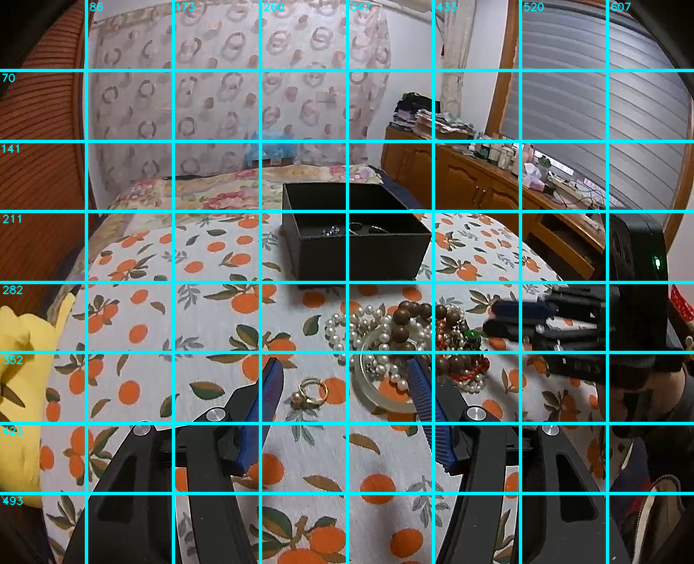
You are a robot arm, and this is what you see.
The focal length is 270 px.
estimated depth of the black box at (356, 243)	22.3 cm
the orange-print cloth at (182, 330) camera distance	19.0 cm
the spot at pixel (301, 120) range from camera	171.7 cm
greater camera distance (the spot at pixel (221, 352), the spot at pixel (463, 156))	the spot at pixel (463, 156)
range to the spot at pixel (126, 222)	72.9 cm
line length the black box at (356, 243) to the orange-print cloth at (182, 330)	16.5 cm
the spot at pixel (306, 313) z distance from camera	22.5 cm
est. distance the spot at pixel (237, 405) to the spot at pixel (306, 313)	14.6 cm
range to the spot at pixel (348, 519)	11.3 cm
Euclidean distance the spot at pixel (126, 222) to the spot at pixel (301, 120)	153.4 cm
